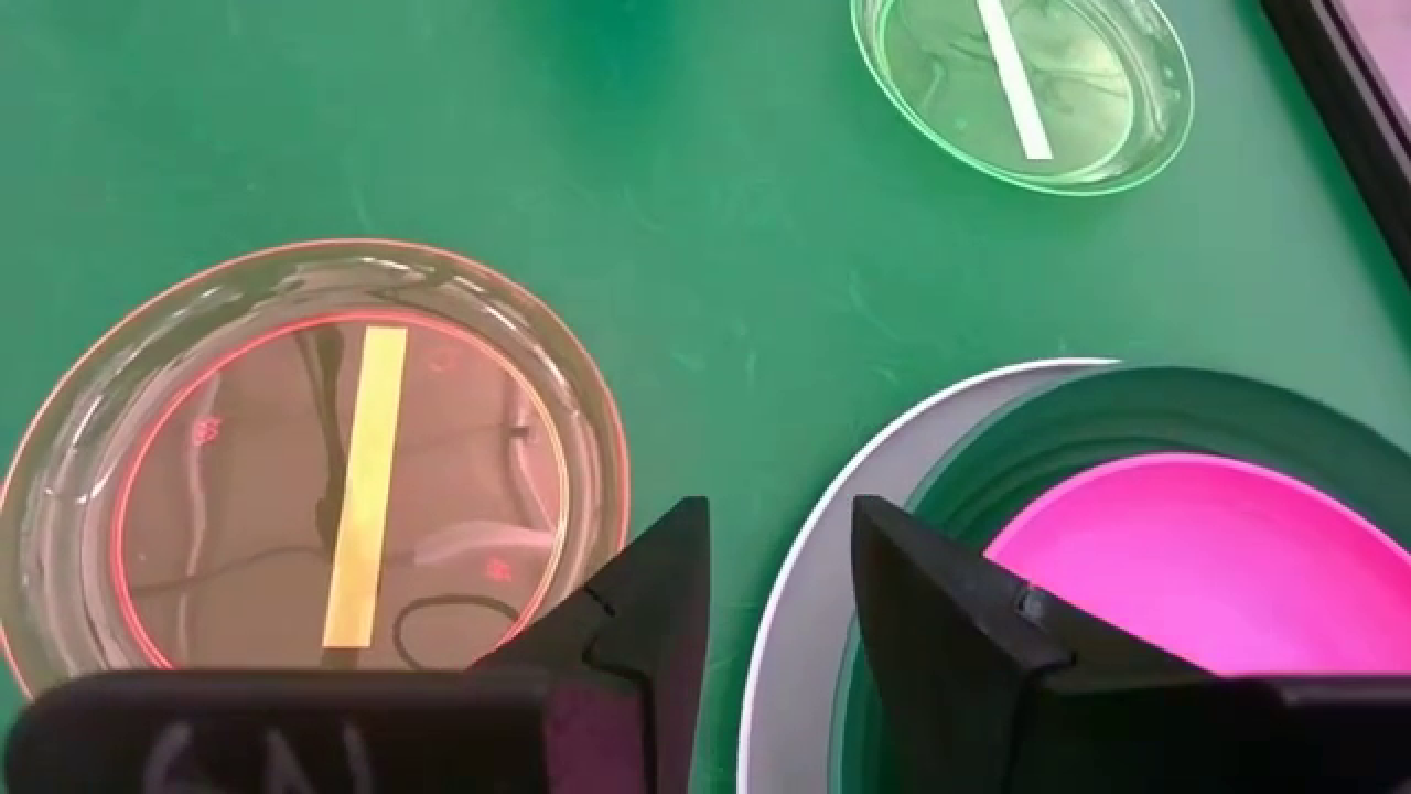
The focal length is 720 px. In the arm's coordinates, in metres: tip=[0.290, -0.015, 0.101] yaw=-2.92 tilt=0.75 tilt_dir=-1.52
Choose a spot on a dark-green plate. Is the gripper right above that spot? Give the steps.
Dark-green plate: at (1147, 420)
Where the gripper would land: (690, 598)
Gap right in the image ≈ 0.137 m
Gap up in the image ≈ 0.052 m
Image right, in the arm's axes = (cos(yaw), sin(yaw)) = (cos(-2.92), sin(-2.92)) = (-0.976, -0.220)
Image up, in the arm's axes = (-sin(yaw), cos(yaw)) = (0.220, -0.976)
Move = gap right × image right + gap up × image up = 0.137 × (-0.976, -0.220) + 0.052 × (0.220, -0.976) = (-0.122, -0.081) m
New position = tip + move = (0.290, -0.015) + (-0.122, -0.081) = (0.168, -0.096) m
Length of the move = √((-0.122)² + (-0.081)²) = 0.146 m
Lined up (within 0.02 m)? 0.146 ≥ 0.02, so no
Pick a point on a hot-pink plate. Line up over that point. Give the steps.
Hot-pink plate: at (1193, 550)
Where the gripper would land: (690, 598)
Gap right in the image ≈ 0.152 m
Gap up in the image ≈ 0.015 m
Image right, in the arm's axes = (cos(yaw), sin(yaw)) = (cos(-2.92), sin(-2.92)) = (-0.976, -0.220)
Image up, in the arm's axes = (-sin(yaw), cos(yaw)) = (0.220, -0.976)
Move = gap right × image right + gap up × image up = 0.152 × (-0.976, -0.220) + 0.015 × (0.220, -0.976) = (-0.145, -0.048) m
New position = tip + move = (0.290, -0.015) + (-0.145, -0.048) = (0.145, -0.063) m
Length of the move = √((-0.145)² + (-0.048)²) = 0.153 m
Lined up to begin with (within 0.02 m)? 0.153 ≥ 0.02, so no
